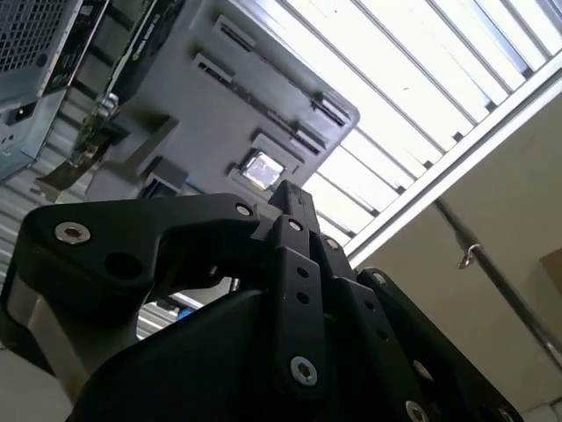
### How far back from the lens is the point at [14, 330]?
The depth is 0.074 m.

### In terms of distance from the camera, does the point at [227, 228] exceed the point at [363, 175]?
no

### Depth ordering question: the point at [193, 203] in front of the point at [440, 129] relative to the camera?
yes

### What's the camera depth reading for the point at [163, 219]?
It's about 0.089 m away.

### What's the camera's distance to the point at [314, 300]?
Maybe 0.083 m.

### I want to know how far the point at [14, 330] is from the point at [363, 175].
Around 0.350 m, point to point.

